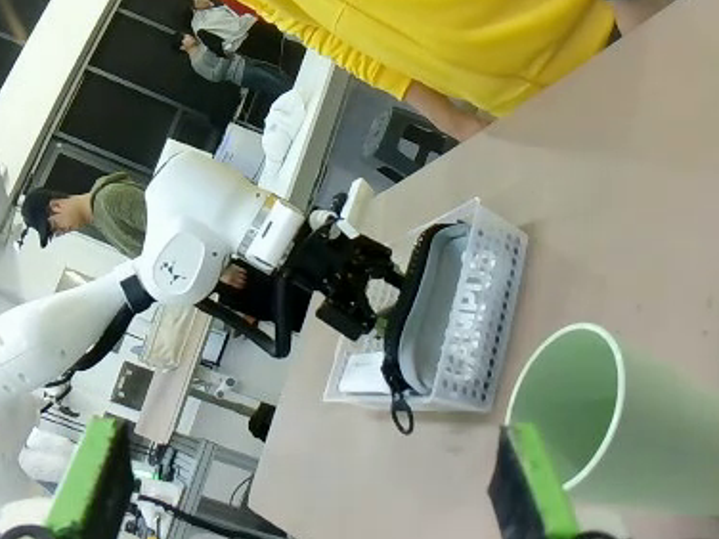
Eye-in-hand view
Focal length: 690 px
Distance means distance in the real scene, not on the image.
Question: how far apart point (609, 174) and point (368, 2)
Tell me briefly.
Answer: 14.0 inches or so.

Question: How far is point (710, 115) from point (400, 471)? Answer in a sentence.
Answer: They're about 19.9 inches apart.

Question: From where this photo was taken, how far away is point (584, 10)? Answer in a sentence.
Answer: It's about 30.1 inches away.

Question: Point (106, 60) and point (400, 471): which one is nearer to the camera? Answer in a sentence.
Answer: Point (400, 471) is the nearer one.

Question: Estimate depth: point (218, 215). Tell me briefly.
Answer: Depth: 29.8 inches.

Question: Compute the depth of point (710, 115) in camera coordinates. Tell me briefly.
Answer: Depth: 20.1 inches.

